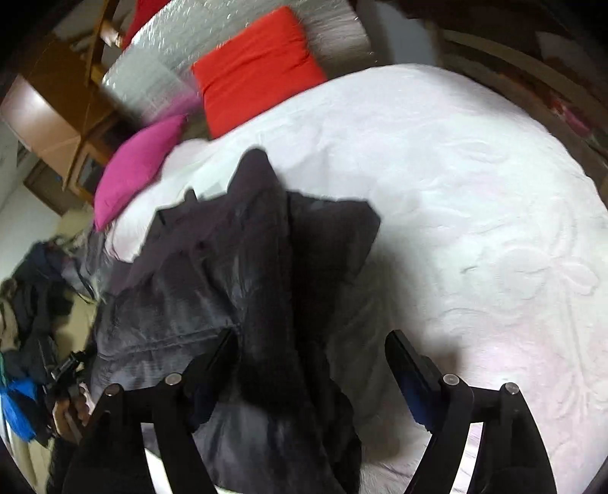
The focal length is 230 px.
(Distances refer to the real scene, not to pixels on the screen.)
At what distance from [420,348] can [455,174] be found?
0.146 metres

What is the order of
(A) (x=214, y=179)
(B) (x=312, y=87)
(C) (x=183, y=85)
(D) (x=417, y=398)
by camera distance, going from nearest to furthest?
(D) (x=417, y=398), (A) (x=214, y=179), (B) (x=312, y=87), (C) (x=183, y=85)

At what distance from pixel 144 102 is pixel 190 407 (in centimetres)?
113.7

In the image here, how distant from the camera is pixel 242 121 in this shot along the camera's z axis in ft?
1.796

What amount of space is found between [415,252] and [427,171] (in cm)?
8.5

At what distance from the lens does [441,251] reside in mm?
141

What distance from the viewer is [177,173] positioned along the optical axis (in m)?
0.507

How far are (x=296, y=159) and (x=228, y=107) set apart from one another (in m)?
0.477

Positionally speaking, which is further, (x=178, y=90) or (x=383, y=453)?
(x=178, y=90)

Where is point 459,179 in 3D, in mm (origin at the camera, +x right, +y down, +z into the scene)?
(128, -74, 157)

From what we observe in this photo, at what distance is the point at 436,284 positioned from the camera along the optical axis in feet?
0.439

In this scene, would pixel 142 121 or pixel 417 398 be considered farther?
pixel 142 121

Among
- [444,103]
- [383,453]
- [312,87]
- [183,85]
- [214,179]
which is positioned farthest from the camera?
[183,85]

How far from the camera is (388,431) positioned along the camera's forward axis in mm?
106

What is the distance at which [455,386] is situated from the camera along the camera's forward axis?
0.206ft

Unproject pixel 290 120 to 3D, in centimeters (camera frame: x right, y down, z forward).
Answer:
(-3.3, -27.3, 37.4)

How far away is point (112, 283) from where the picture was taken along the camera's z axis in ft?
1.130

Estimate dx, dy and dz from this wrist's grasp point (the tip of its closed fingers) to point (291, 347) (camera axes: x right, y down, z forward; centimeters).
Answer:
(-0.8, -0.1, -3.2)

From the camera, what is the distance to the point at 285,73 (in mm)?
470

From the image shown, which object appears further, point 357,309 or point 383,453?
point 357,309

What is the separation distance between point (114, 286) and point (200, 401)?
16.75 inches

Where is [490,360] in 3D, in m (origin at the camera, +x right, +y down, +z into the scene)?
(0.105, 0.054, 0.095)

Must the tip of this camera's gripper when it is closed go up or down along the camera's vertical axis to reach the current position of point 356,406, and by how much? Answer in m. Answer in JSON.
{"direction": "down", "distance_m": 0.050}

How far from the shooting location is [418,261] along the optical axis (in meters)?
0.147

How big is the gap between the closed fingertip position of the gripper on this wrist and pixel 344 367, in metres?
0.037

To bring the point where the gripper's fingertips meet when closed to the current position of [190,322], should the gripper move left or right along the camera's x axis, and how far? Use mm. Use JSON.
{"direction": "left", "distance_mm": 76}

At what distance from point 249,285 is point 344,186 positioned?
14.5 cm
